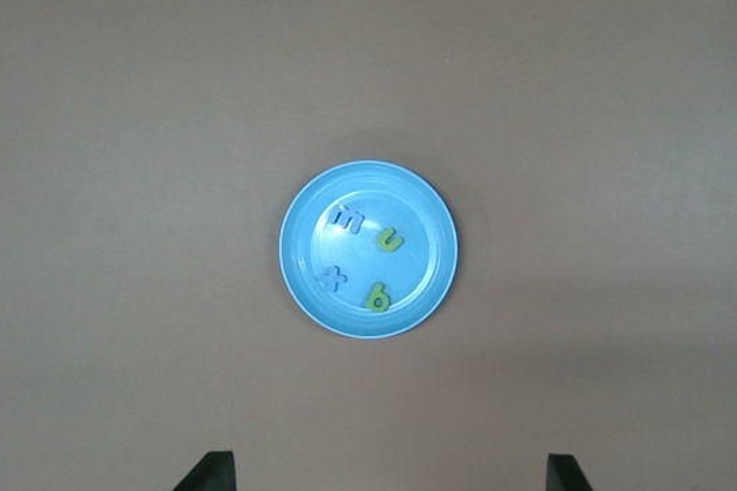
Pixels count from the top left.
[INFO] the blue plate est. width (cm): 20
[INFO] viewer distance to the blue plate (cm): 61
